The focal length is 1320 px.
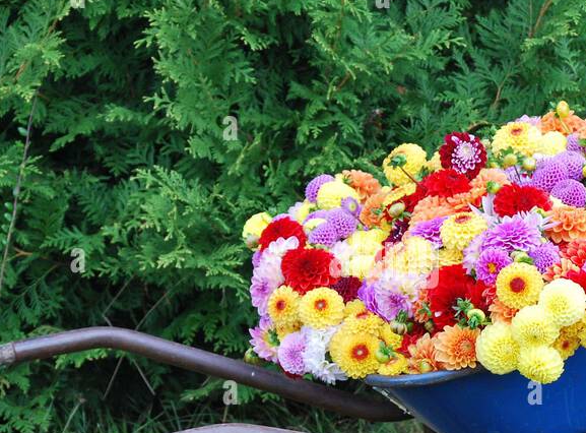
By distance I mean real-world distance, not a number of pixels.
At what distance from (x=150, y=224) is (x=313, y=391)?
1.04m

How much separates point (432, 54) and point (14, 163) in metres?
1.20

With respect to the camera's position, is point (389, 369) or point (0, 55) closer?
point (389, 369)

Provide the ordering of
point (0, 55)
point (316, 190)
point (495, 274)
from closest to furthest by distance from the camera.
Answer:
1. point (495, 274)
2. point (316, 190)
3. point (0, 55)

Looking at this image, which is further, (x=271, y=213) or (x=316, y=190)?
(x=271, y=213)

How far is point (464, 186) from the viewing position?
8.70 ft

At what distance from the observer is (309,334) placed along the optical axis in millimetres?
2559

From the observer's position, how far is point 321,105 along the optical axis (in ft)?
12.0

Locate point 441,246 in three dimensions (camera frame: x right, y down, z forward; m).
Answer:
(0.28, 0.06, 2.52)

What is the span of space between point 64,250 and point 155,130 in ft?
1.40

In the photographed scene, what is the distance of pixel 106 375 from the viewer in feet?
13.0

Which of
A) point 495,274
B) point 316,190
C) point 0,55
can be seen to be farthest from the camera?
point 0,55

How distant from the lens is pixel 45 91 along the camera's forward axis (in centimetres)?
376

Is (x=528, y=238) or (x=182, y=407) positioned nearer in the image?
(x=528, y=238)

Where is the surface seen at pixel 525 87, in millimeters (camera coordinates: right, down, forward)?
(676, -374, 3846)

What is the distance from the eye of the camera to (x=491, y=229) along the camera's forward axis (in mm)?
2479

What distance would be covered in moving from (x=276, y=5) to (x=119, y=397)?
49.2 inches

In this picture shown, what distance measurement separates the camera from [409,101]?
12.4 ft

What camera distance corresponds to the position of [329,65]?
366 centimetres

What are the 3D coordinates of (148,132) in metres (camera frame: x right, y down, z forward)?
(-0.40, -0.23, 3.79)

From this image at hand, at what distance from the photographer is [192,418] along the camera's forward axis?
3.95 meters

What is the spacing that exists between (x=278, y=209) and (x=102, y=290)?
59 cm

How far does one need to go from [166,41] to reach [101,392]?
1.07m
